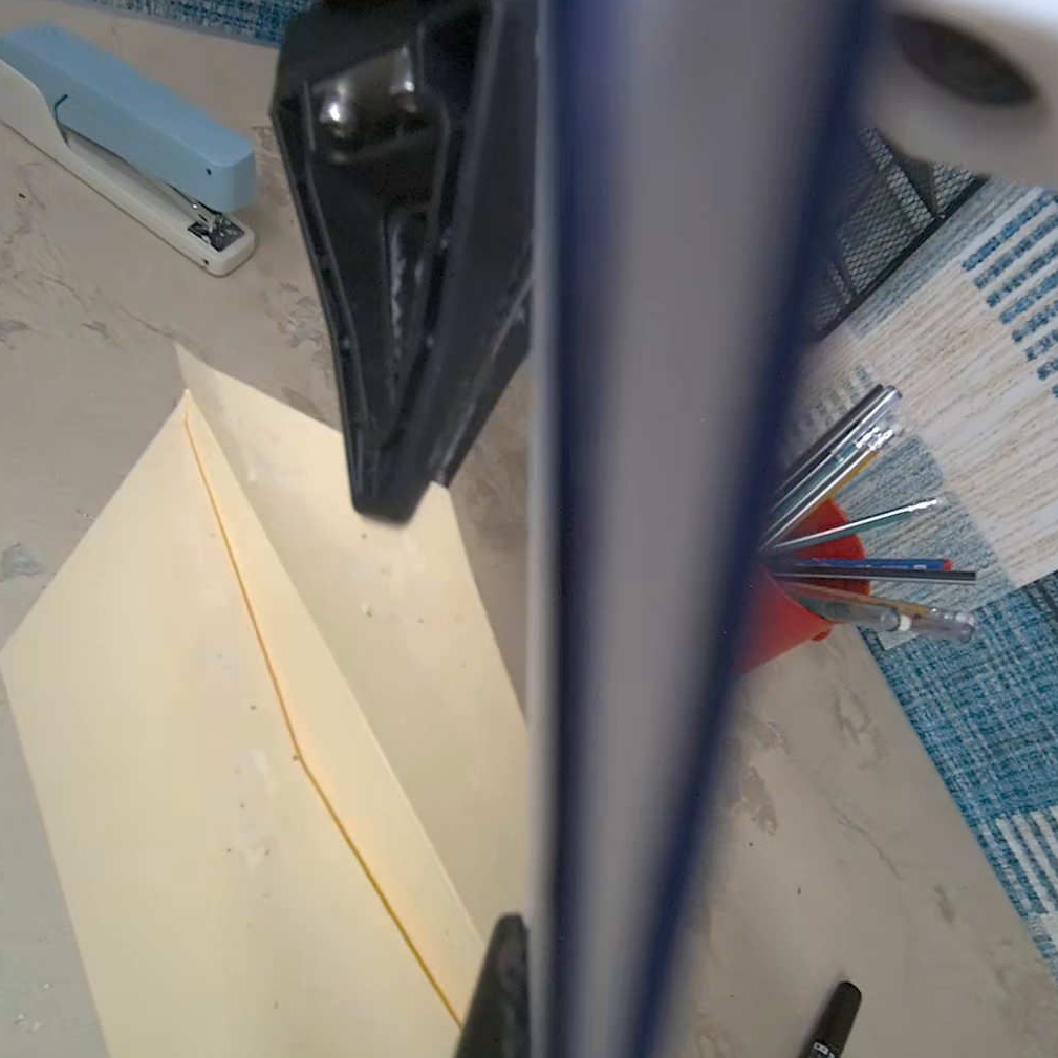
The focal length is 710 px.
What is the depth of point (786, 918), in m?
0.430
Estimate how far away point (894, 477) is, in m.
0.579
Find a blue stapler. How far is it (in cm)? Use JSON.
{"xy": [123, 150], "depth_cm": 39.6}
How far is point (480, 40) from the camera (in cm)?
11.7
